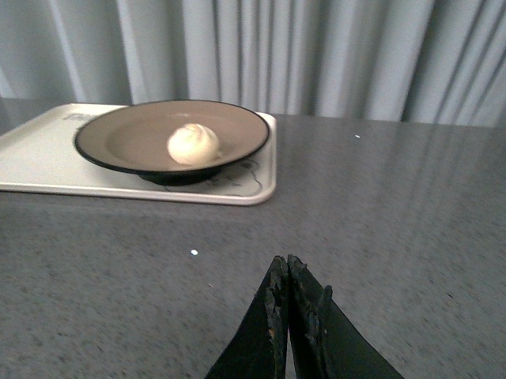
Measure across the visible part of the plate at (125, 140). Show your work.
Actual size ≈ 21.5 cm
Edge pixels: (74, 142), (265, 142)
Size in pixels = 265 − 74 = 191 px
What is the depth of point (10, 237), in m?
0.298
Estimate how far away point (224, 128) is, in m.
0.462
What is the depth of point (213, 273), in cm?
26.5
